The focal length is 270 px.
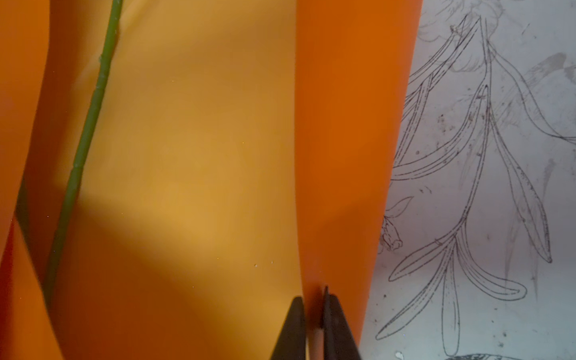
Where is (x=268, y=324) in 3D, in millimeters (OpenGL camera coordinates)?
(-9, -74, -156)

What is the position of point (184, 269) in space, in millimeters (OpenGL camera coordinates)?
(-60, -49, -171)

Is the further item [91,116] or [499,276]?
[91,116]

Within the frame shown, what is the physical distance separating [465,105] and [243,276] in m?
0.160

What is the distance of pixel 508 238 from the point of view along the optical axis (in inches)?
5.43

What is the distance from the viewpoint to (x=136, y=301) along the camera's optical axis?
0.576ft

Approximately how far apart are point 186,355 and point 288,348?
0.117m

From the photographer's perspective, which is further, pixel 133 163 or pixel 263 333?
pixel 133 163

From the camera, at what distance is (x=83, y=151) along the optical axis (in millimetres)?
189

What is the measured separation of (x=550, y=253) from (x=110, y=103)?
0.277 meters

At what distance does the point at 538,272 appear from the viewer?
0.135 metres

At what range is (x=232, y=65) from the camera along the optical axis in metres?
0.174

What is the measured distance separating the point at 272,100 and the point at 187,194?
0.076 m

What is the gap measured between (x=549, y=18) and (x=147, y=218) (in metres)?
0.267

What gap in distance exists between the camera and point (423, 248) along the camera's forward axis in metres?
0.146

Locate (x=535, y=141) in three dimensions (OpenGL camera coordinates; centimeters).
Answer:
(13.9, 2.0, -13.8)

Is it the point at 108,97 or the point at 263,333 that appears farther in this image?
the point at 108,97

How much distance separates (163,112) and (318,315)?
0.152m

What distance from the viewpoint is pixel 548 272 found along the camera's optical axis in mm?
134

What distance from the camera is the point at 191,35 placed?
0.595ft

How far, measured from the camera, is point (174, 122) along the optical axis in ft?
0.588
